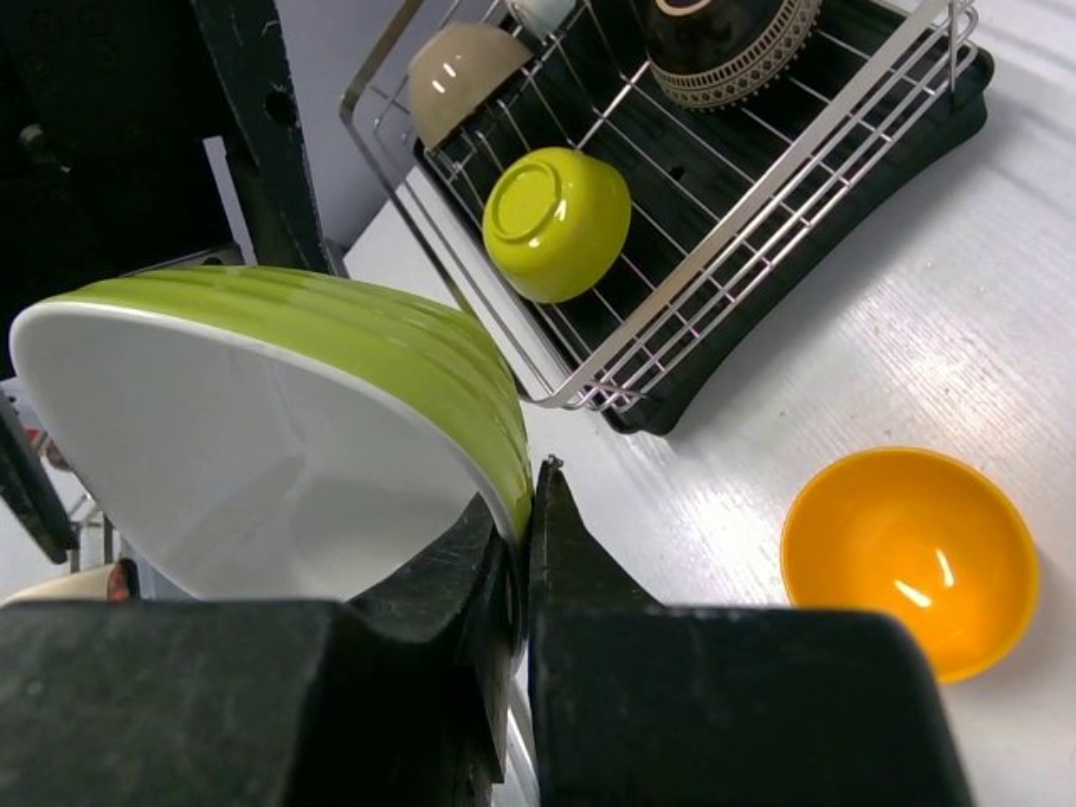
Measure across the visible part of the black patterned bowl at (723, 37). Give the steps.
Actual span ≈ 9.0 cm
Edge pixels: (649, 55), (796, 55)
Span in the image = 796 − 649 = 147 px
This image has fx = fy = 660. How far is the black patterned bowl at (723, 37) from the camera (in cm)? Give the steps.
Distance from the camera = focal length × actual span ÷ span in the image = 660 × 9.0 ÷ 147 = 40.4 cm
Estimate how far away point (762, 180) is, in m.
0.300
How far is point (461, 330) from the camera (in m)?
0.132
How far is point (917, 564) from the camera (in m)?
0.342
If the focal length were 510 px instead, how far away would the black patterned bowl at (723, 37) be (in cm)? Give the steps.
Distance from the camera = focal length × actual span ÷ span in the image = 510 × 9.0 ÷ 147 = 31.2 cm
